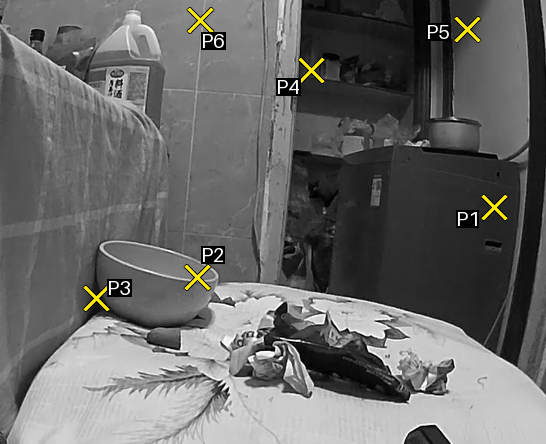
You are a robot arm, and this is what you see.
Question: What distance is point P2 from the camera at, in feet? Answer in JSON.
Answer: {"answer_ft": 1.8}

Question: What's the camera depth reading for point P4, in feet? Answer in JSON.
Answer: {"answer_ft": 7.3}

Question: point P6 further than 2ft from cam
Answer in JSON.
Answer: {"answer": true}

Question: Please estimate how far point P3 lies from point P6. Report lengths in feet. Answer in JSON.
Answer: {"answer_ft": 2.2}

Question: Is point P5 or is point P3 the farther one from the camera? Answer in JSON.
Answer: {"answer": "point P5"}

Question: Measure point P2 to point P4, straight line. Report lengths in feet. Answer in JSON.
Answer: {"answer_ft": 6.2}

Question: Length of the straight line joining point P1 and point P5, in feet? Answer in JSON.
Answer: {"answer_ft": 3.1}

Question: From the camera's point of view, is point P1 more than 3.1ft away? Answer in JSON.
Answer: {"answer": true}

